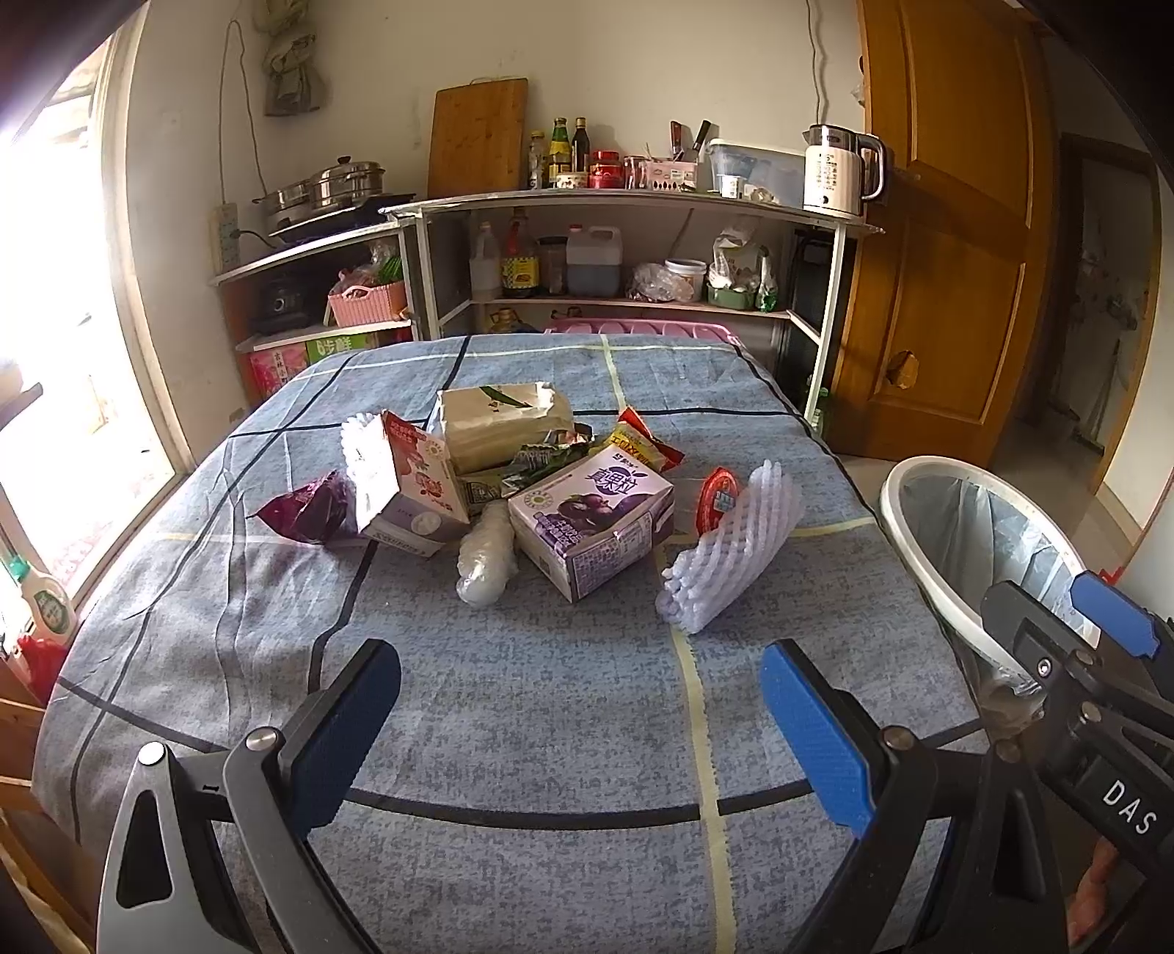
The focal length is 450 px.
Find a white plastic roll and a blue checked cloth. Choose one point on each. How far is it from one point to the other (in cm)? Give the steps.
White plastic roll: pixel (485, 553), depth ≈ 21.2 cm
Blue checked cloth: pixel (513, 696), depth ≈ 17.5 cm
Gap in the image plane ≈ 5.9 cm
Depth gap = 21.2 − 17.5 = 3.7 cm
Straight-line distance = √(gap in the image plane² + depth gap²) = √(5.9² + 3.7²) = 7.0 cm
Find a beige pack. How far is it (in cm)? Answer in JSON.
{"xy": [503, 424], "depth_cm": 27.5}
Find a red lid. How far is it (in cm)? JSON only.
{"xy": [717, 497], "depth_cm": 23.5}
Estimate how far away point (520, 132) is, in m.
0.985
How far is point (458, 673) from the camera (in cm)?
18.2
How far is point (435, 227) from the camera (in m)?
0.962
